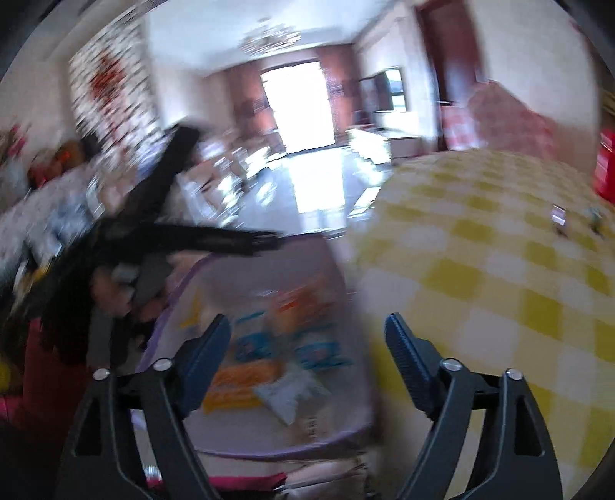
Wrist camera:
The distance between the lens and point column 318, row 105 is 4487 mm.
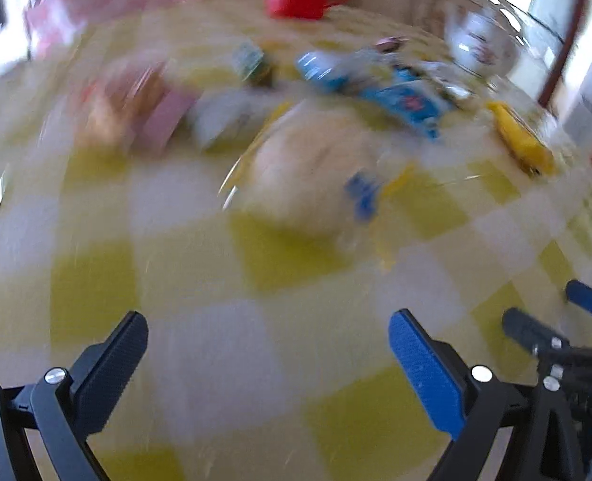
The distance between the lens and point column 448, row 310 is 168 mm.
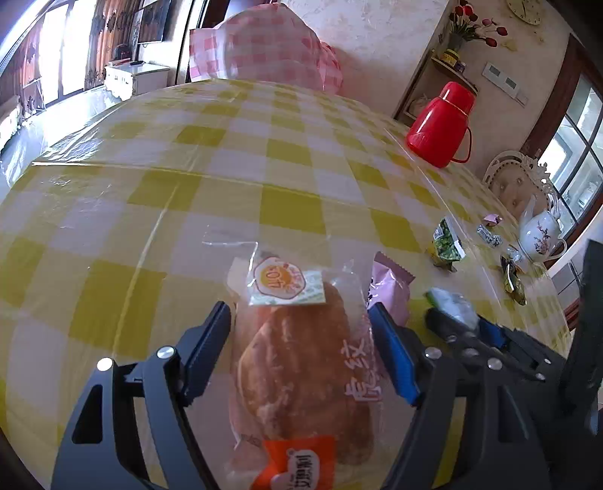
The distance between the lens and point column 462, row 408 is 117 mm.
